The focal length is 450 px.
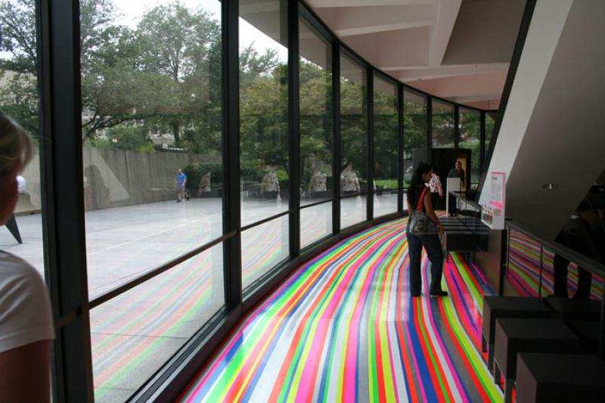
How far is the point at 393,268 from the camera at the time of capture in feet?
22.7

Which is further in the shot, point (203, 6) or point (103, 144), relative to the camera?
point (203, 6)

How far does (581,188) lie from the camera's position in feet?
19.6

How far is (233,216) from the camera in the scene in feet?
14.4

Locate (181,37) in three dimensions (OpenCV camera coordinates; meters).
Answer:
(-0.89, -1.22, 3.33)

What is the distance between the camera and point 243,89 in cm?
493

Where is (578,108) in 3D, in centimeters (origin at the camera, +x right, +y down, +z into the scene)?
(271, -91, 441)

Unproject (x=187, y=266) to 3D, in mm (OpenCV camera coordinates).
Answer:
(-900, 508, 3508)

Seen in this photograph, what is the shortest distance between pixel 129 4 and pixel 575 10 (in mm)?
3146

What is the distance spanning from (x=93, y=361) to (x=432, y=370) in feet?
8.03

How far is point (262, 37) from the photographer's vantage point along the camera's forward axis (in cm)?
541

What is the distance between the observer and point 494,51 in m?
9.34

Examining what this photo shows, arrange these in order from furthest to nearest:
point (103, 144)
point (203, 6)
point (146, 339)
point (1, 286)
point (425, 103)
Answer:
point (425, 103)
point (203, 6)
point (146, 339)
point (103, 144)
point (1, 286)

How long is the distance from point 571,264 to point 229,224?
113 inches

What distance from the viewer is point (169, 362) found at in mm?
3207

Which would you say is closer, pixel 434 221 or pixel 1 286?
pixel 1 286

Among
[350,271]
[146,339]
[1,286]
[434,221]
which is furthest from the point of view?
[350,271]

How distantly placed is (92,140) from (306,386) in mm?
2183

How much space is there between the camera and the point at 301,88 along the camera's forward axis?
7168 millimetres

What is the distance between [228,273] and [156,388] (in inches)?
63.9

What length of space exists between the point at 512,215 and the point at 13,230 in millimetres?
6306

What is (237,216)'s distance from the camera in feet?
14.6
